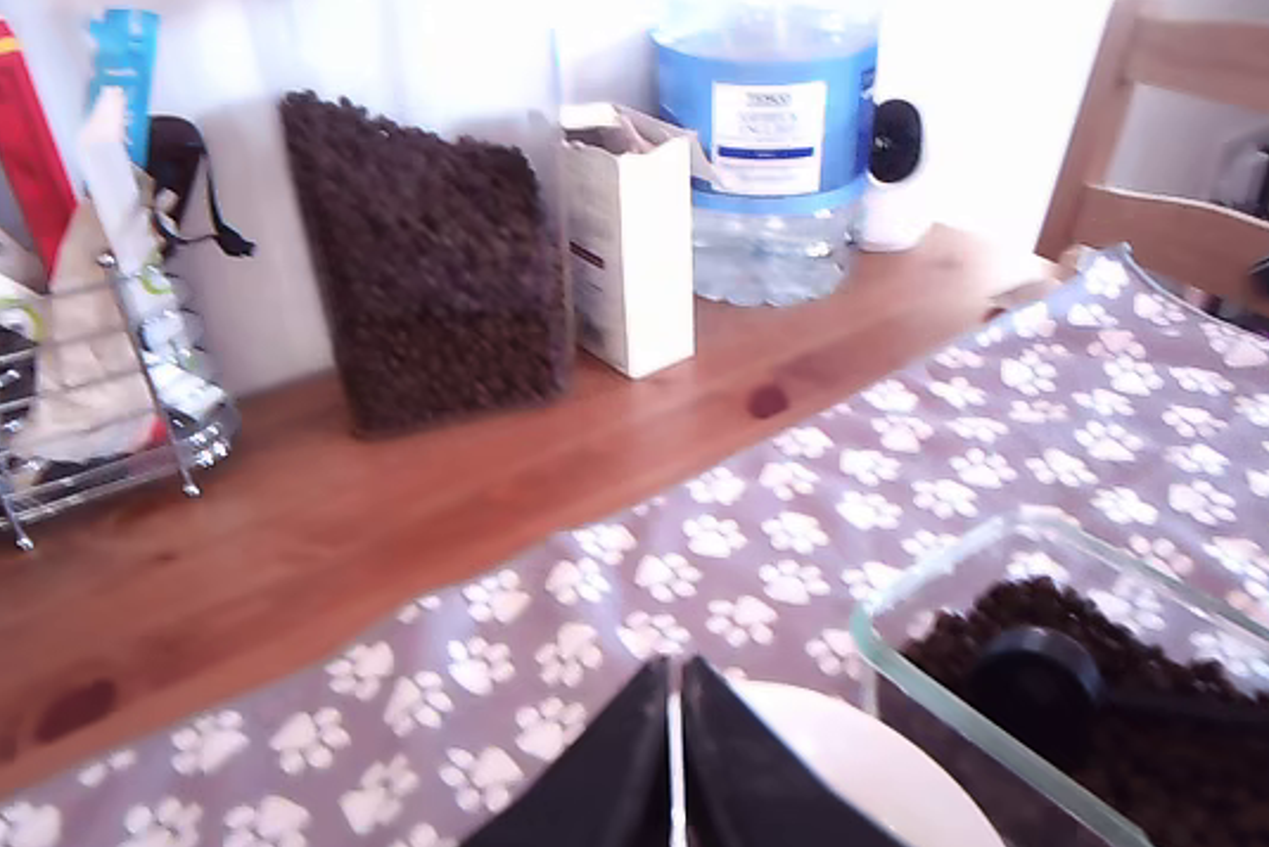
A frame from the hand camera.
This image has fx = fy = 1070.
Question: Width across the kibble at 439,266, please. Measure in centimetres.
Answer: 13 cm or so.

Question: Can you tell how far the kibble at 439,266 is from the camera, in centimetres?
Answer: The camera is 60 cm from the kibble at 439,266.

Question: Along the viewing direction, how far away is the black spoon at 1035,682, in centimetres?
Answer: The camera is 39 cm from the black spoon at 1035,682.

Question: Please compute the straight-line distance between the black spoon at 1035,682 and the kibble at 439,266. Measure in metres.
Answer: Straight line: 0.38 m.

